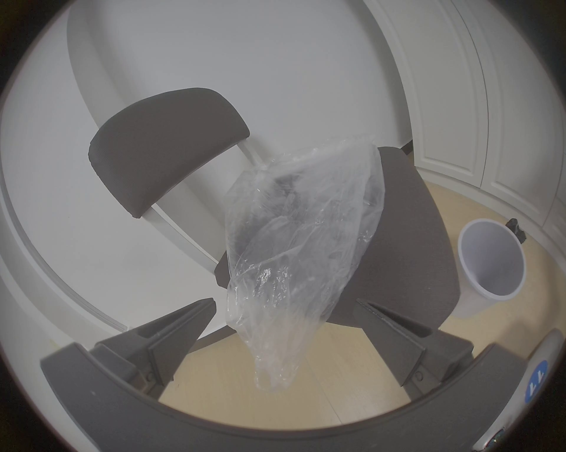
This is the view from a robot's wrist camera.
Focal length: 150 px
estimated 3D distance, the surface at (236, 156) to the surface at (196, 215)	27.5 cm
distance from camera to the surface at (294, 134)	58.9 cm
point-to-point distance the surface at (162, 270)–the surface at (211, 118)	45.8 cm
